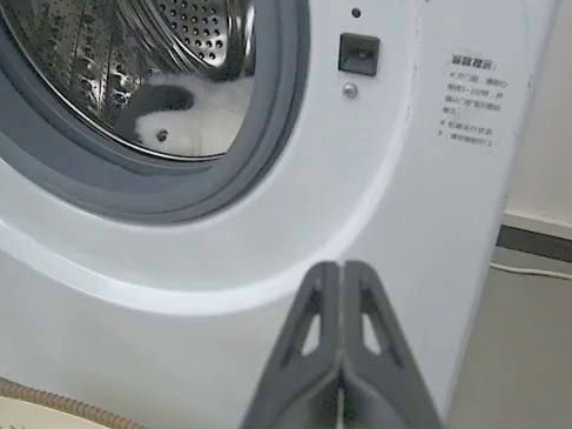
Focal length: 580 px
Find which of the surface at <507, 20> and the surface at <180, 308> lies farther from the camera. The surface at <180, 308>.
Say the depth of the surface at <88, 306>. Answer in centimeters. 53.9 centimeters.
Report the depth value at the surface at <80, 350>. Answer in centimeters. 59.2 centimeters.
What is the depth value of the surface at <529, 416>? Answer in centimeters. 67.9 centimeters.
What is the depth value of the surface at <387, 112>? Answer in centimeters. 33.7 centimeters.
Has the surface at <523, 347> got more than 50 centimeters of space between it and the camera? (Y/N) Y.
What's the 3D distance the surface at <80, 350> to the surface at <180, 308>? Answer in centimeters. 16.6 centimeters.
